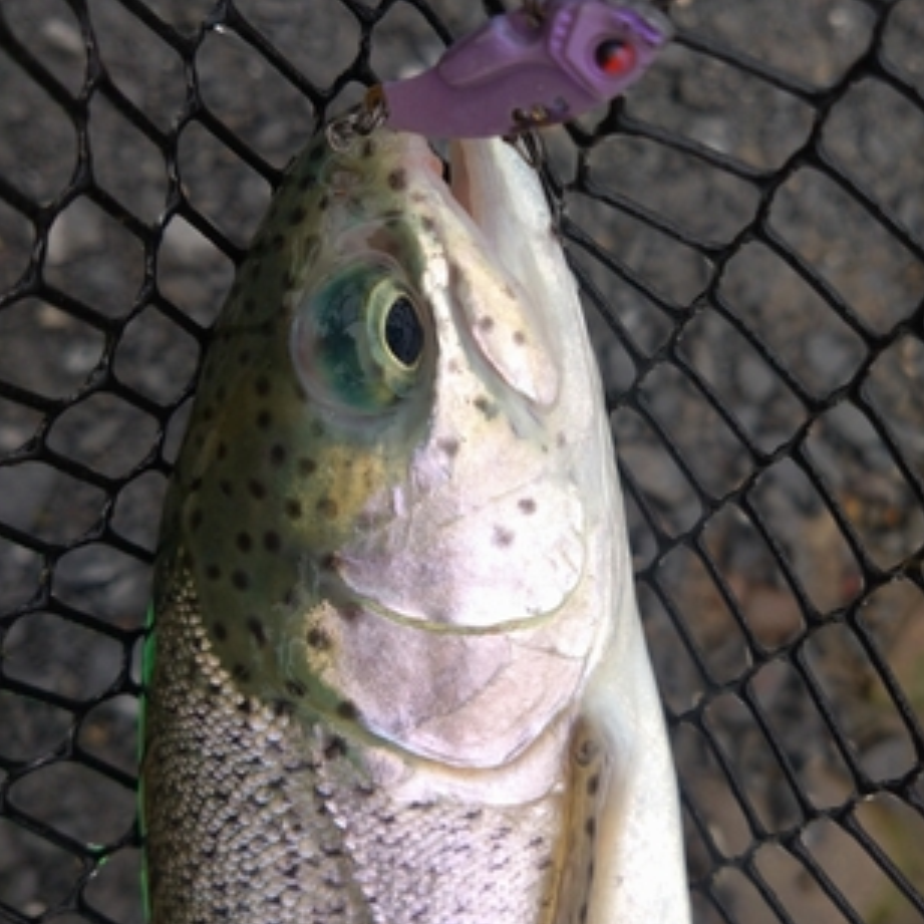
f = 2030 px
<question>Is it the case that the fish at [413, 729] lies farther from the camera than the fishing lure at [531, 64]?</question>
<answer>Yes.</answer>
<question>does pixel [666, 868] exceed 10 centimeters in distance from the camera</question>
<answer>Yes.</answer>
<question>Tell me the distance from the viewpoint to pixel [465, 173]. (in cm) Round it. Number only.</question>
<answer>22</answer>
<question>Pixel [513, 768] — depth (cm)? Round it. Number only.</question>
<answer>23</answer>
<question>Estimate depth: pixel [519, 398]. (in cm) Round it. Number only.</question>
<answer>22</answer>
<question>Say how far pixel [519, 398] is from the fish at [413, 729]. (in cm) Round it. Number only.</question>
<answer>4</answer>
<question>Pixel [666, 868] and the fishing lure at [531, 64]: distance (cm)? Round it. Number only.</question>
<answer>11</answer>
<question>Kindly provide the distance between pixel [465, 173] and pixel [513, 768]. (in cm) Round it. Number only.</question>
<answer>7</answer>
